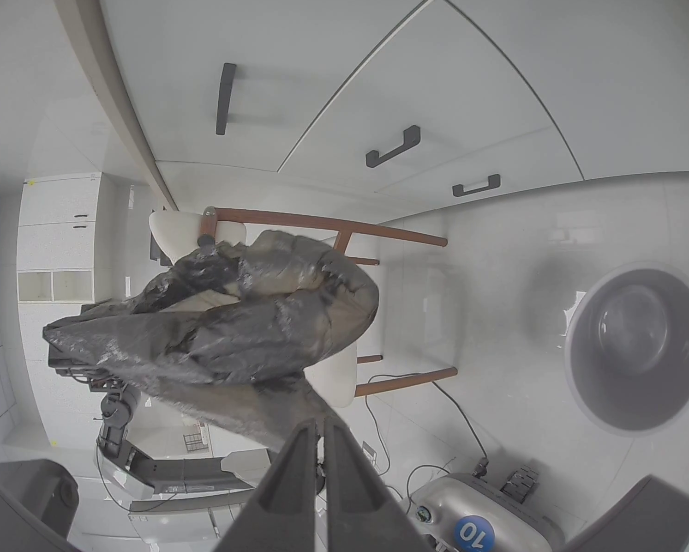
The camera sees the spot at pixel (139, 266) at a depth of 61 inches.
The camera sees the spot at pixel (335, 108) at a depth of 10 inches.
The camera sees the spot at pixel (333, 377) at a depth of 19 inches.
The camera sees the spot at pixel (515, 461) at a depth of 18 inches.
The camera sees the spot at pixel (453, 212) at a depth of 29 inches.
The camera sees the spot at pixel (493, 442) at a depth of 21 inches.
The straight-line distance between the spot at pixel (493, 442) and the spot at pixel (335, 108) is 33 inches.
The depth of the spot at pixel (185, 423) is 63 inches.
